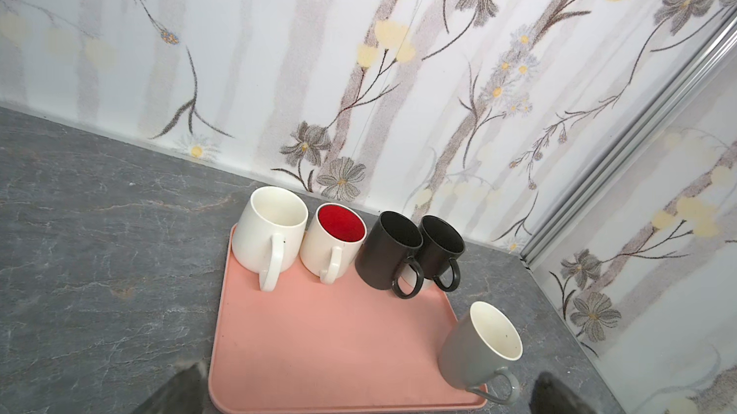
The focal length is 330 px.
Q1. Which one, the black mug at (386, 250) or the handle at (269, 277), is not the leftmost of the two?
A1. the black mug

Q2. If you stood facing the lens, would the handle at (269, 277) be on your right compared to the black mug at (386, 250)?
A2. yes

